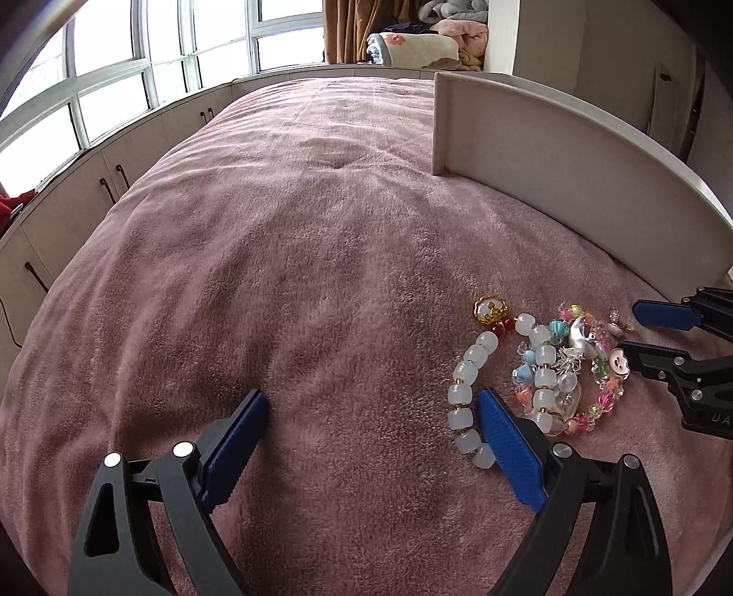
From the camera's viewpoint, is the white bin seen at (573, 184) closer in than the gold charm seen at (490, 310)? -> No
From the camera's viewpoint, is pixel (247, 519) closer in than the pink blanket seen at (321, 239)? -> Yes
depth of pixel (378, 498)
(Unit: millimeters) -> 84 mm
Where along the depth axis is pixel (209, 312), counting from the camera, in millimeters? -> 125 mm
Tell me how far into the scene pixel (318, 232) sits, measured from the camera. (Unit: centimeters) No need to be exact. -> 16 cm
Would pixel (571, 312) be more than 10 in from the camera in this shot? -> No
